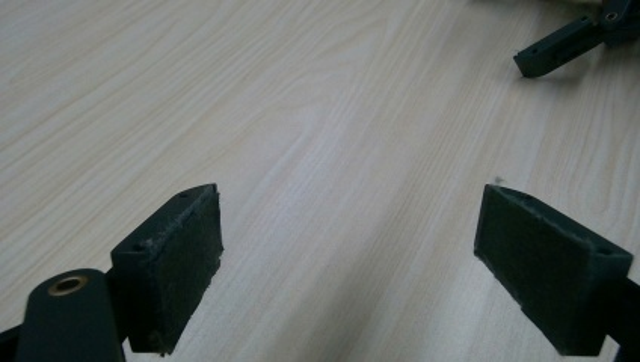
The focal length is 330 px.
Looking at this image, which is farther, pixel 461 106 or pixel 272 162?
pixel 461 106

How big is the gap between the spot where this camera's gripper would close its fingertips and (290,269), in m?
0.058

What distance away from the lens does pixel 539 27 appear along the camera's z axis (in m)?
0.249

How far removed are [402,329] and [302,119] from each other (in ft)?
0.416

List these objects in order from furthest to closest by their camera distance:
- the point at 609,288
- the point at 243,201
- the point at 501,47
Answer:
the point at 501,47
the point at 243,201
the point at 609,288

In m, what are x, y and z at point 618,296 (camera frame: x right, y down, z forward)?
(0.057, 0.022, 0.062)

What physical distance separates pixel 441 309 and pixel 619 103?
186 mm

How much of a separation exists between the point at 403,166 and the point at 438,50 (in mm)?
108

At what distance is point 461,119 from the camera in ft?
0.659

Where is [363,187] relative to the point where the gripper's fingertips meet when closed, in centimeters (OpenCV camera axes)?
(1.3, -0.4, 6.3)

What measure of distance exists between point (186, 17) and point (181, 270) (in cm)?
24.9

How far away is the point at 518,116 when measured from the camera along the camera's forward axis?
202 mm

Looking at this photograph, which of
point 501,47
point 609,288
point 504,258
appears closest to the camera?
point 609,288

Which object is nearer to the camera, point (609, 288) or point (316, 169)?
point (609, 288)

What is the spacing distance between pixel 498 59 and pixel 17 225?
308 millimetres

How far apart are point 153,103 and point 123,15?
10.8cm

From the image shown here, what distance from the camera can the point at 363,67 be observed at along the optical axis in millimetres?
226

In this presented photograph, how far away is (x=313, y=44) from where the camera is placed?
0.784ft

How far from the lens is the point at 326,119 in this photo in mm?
201

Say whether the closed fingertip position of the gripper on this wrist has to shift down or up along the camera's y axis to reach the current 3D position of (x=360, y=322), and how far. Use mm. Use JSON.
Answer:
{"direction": "down", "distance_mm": 54}

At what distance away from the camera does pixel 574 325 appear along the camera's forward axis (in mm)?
64

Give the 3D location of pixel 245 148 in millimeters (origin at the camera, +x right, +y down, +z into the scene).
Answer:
(-43, -19, 190)

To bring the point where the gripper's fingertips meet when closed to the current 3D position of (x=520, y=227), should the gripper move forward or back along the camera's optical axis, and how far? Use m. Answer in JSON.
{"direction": "back", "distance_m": 0.036}

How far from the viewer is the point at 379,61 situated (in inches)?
9.02

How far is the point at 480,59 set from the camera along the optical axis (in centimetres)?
23.0

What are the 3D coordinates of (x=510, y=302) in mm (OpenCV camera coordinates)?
(86, 55, 146)

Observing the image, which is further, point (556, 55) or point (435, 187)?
point (556, 55)
